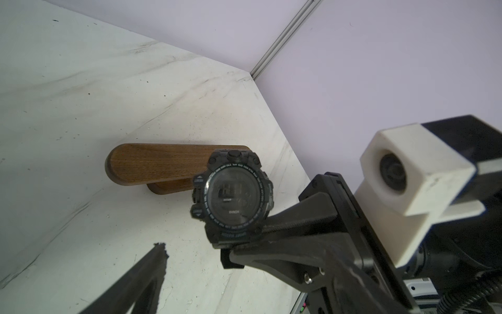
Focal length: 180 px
Ignore everything else; how wide is the black round-faced watch seen at 232,195?
A. 5 cm B. 2 cm
A. 5 cm
